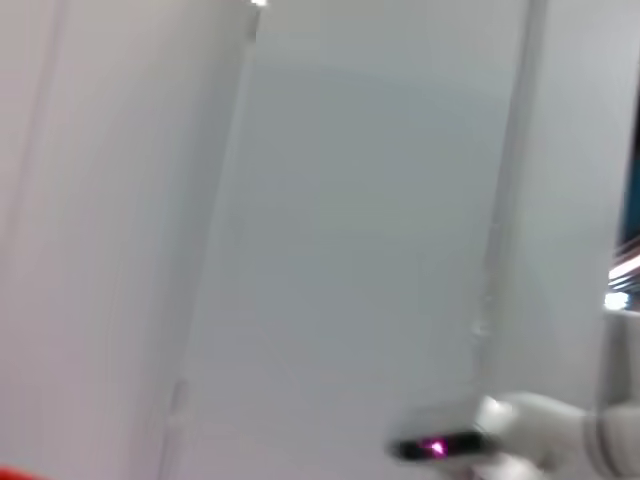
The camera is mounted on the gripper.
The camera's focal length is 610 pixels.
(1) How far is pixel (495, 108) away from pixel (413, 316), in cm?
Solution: 31.8 cm
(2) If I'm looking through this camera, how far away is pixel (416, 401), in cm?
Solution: 83.2 cm
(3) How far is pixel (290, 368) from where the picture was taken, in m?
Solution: 0.861 m
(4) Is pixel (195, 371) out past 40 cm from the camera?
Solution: yes
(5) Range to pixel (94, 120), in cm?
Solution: 59.2 cm
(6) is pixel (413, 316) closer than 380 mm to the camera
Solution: no
